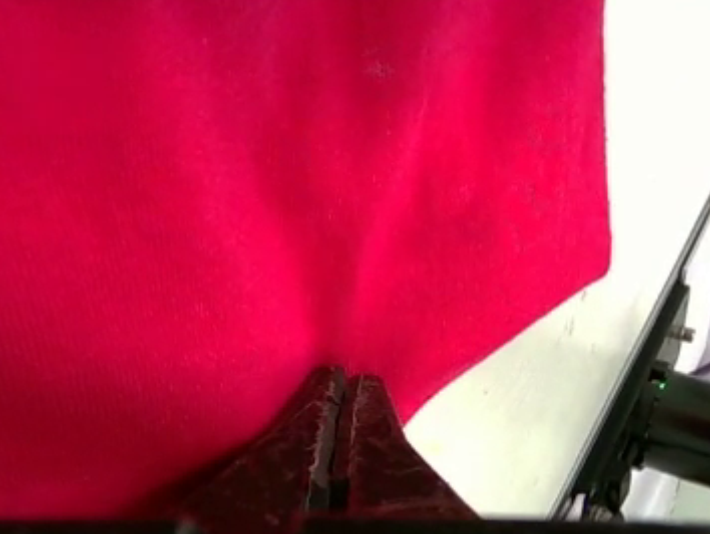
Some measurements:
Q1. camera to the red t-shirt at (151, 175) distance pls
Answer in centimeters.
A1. ~9.5cm

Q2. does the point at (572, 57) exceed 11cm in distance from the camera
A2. yes

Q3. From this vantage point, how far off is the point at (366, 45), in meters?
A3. ~0.122m

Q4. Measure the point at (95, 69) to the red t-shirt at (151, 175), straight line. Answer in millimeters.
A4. ~15mm

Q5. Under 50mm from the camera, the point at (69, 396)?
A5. no

